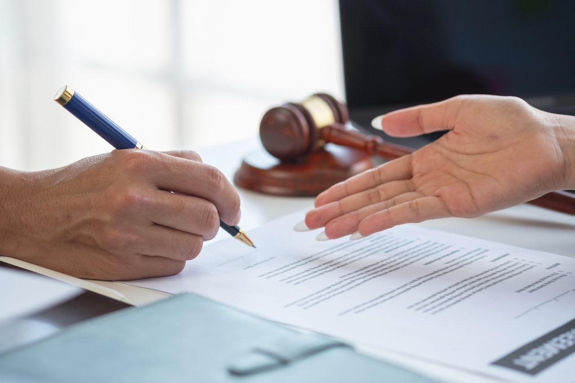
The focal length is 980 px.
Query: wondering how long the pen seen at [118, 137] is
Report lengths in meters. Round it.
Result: 0.14 m.
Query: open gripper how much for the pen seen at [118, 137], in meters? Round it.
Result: 0.01 m.
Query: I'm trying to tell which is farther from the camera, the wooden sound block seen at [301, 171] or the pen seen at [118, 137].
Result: The wooden sound block.
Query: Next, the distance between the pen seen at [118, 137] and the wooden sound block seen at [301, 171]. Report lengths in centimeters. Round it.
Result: 19 cm.
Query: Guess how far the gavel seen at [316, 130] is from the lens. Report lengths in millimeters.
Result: 717 mm.
